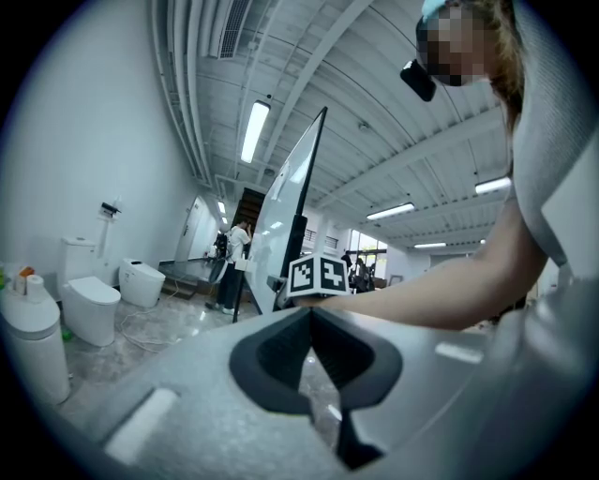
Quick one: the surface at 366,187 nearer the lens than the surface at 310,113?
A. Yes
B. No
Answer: B
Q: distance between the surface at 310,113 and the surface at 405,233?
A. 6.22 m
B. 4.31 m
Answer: B
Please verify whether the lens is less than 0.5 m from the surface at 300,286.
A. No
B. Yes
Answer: B
